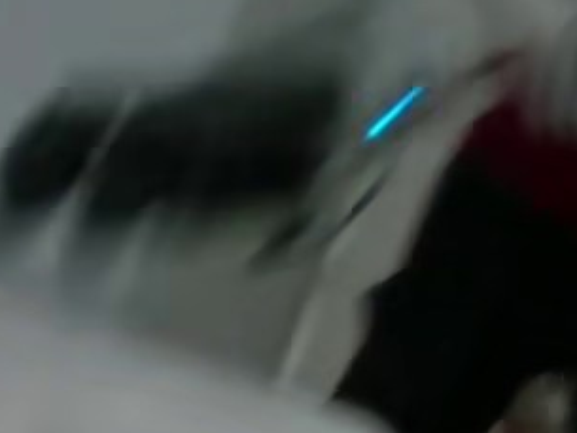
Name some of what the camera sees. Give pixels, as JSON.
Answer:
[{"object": "blue light", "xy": [392, 114]}]

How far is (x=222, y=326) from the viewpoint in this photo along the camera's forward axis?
5.706 feet

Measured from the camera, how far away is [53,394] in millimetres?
692

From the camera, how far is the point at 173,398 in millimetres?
749

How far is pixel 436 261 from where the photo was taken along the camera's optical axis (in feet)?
3.25

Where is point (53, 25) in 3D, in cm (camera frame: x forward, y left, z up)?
(79.4, 16.4, 13.4)

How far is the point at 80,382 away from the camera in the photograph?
719mm

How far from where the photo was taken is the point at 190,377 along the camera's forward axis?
785 millimetres

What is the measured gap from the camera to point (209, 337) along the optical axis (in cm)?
174.3

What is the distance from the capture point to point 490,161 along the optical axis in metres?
0.97
